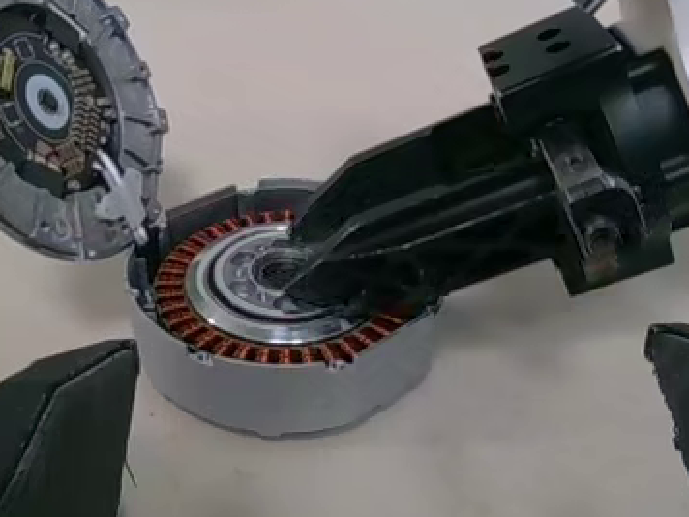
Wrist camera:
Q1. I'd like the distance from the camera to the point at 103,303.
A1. About 23.0 centimetres

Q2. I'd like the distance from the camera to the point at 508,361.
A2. About 22.8 centimetres

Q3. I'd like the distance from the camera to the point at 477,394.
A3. About 21.7 centimetres

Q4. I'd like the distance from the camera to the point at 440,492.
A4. About 18.9 centimetres

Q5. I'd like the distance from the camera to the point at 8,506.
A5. About 6.2 centimetres

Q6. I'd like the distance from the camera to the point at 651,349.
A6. About 10.9 centimetres

